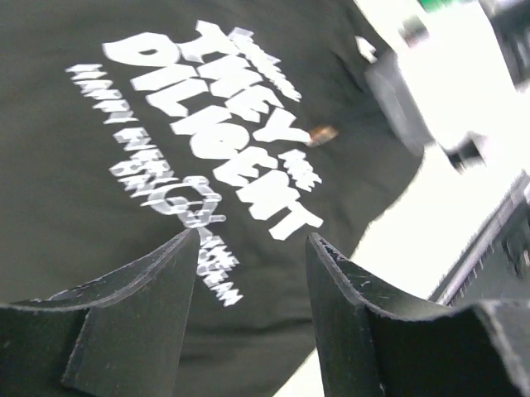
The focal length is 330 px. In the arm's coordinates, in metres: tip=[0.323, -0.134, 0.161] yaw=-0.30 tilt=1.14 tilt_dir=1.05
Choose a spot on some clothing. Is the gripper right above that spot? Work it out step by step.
Clothing: at (141, 138)
Spot straight below the gripper: (185, 251)
Gap right in the picture ≈ -0.045 m
Gap up in the picture ≈ 0.095 m
Picture right, in the arm's axes = (cos(yaw), sin(yaw)) = (cos(-0.30), sin(-0.30)) = (0.955, -0.296)
Picture up, in the arm's axes = (-sin(yaw), cos(yaw)) = (0.296, 0.955)
Move = gap right · picture right + gap up · picture up = -0.045 · (0.955, -0.296) + 0.095 · (0.296, 0.955) = (-0.015, 0.104) m
Goal = tip + move = (0.323, -0.134) + (-0.015, 0.104) = (0.308, -0.030) m
Distance to move = √((-0.015)² + 0.104²) = 0.105 m
Lined up (within 0.02 m)? 0.105 ≥ 0.02, so no
